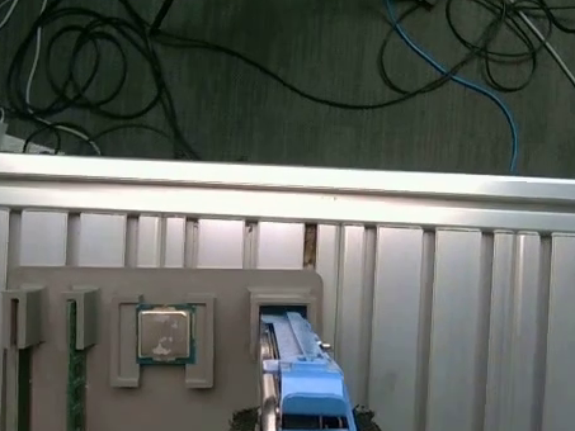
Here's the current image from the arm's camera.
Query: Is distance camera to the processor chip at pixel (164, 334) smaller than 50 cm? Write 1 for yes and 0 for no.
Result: 1
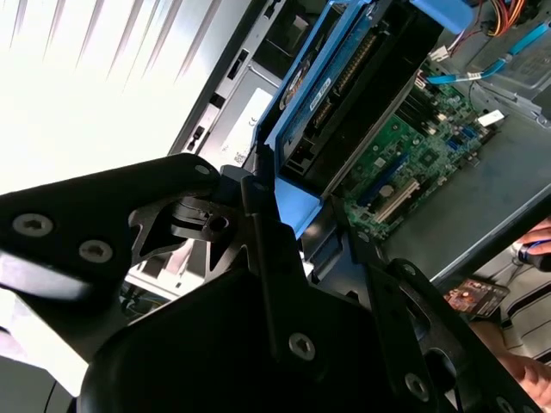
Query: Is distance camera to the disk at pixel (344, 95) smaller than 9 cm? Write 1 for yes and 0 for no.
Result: 0
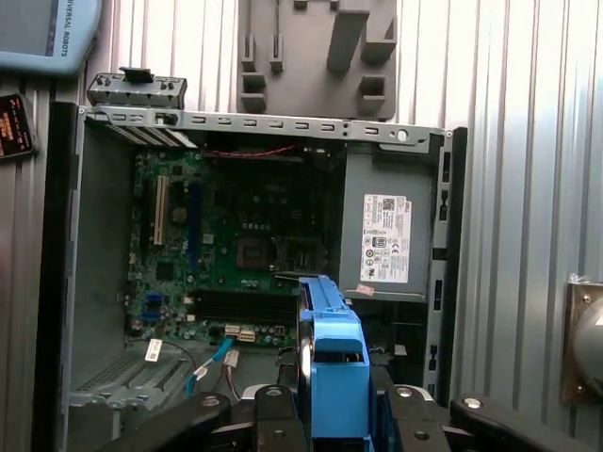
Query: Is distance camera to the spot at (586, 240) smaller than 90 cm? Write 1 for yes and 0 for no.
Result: 1
